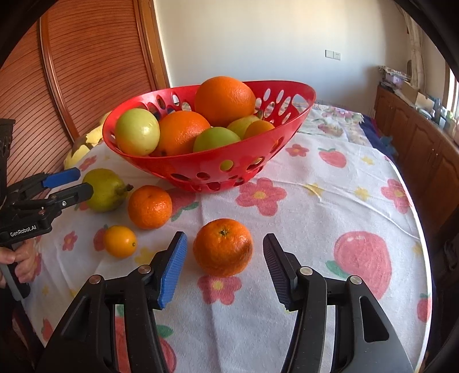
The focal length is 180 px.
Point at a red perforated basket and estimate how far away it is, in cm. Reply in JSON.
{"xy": [201, 169], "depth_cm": 12.7}
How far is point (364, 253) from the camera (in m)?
0.13
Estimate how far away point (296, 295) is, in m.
0.07
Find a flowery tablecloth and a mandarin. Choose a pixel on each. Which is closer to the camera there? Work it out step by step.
Flowery tablecloth: pixel (315, 229), depth ≈ 15.6 cm
Mandarin: pixel (223, 247), depth ≈ 11.7 cm
Compare the depths: 11.7 < 15.6
Closer: mandarin
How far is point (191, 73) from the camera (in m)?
1.78
